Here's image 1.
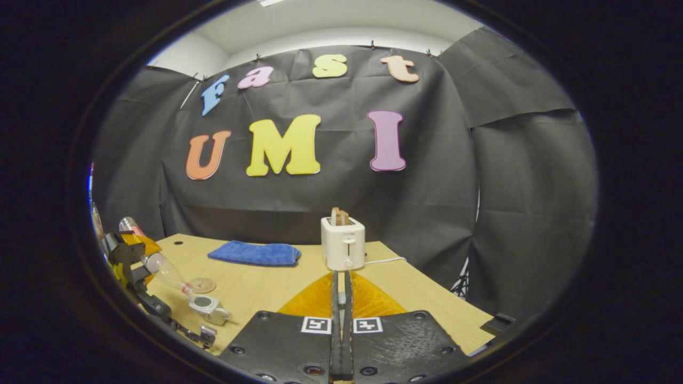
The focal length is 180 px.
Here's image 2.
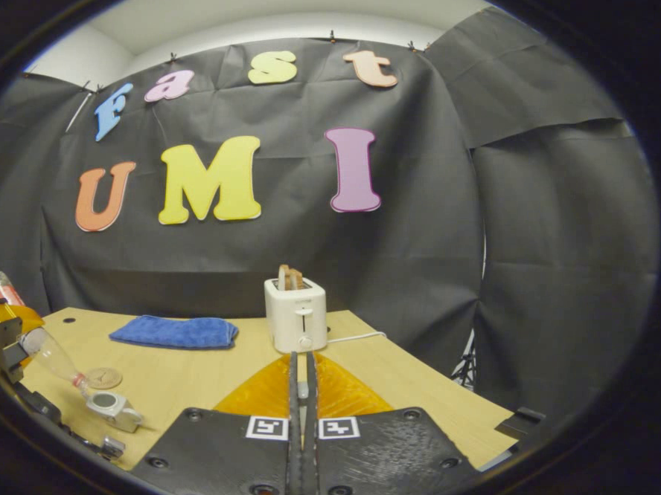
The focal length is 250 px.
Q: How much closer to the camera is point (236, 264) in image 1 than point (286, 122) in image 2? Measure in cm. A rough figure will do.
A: 19
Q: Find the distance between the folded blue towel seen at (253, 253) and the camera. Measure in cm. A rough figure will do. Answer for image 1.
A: 61
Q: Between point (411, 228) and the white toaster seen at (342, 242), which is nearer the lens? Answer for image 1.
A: white toaster seen at (342, 242)
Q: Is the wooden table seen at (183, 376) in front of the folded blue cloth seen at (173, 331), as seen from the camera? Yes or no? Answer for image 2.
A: yes
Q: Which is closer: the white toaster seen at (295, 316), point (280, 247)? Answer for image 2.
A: white toaster seen at (295, 316)
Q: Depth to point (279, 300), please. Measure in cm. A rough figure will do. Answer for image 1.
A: 35
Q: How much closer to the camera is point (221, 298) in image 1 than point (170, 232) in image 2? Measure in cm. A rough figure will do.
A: 36
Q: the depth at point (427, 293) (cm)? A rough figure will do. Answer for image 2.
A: 74
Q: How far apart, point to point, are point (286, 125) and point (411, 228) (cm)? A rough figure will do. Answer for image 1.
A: 79
